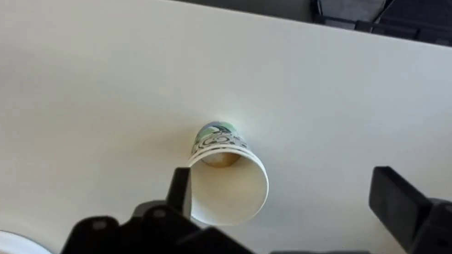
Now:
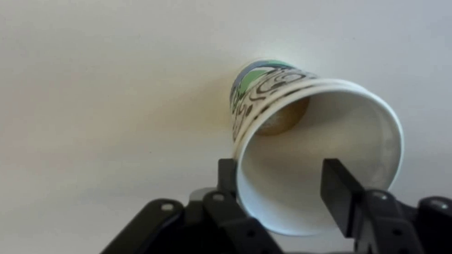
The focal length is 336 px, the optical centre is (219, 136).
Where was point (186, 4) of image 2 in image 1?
[178, 81]
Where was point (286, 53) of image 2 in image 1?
[236, 117]
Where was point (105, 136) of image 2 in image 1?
[114, 149]
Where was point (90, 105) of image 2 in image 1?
[109, 128]
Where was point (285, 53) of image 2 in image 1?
[235, 117]
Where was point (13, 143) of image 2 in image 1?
[56, 143]
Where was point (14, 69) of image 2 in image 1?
[68, 100]
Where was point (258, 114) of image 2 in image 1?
[196, 156]
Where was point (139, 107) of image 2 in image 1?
[139, 135]
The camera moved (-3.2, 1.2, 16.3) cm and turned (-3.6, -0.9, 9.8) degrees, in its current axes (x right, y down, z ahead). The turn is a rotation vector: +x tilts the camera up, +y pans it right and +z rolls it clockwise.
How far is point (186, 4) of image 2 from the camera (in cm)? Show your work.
In image 1: (178, 81)
Lens distortion: small
Corrected for the turn = (178, 81) rotated by (3.6, 0.9, -9.8) degrees = (172, 67)
Parallax in y = 67 - 4 = 63 px
Pixels from centre = 67 - 136 = -69 px
Depth = (focal length * move down - pixels from centre * move ahead) / parallax = (336 * 1.2 - (-69) * 16.3) / 63 = (403.2 - (-1124.7)) / 63 = 1527.9 / 63 = 24.3 cm
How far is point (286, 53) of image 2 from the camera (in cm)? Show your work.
In image 1: (236, 117)
Lens distortion: small
Corrected for the turn = (236, 117) rotated by (3.6, 0.9, -9.8) degrees = (236, 93)
Parallax in x = 236 - 286 = -50 px
Pixels from centre = 236 - 219 = 17 px
Depth = (focal length * move right - pixels from centre * move ahead) / parallax = (336 * (-3.2) - 17 * 16.3) / (-50) = (-1075.2 - 277.1) / (-50) = -1352.3 / (-50) = 27.0 cm
